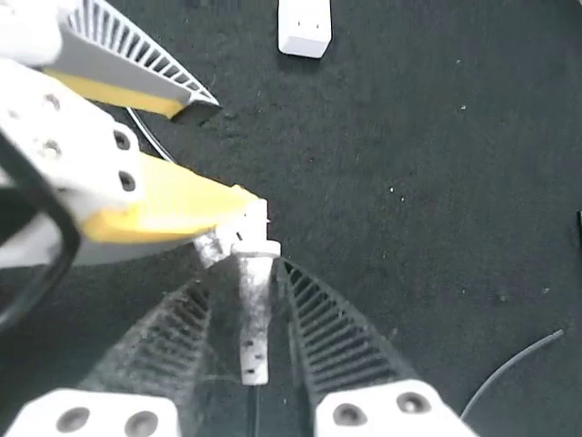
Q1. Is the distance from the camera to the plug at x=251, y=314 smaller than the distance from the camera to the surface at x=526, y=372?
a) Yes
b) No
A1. a) Yes

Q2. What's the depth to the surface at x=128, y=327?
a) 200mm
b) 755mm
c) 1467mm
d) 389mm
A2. a) 200mm

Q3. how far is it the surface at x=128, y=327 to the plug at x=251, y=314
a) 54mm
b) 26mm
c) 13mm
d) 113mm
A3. d) 113mm

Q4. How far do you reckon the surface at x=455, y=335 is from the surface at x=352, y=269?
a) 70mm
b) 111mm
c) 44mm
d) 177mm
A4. a) 70mm

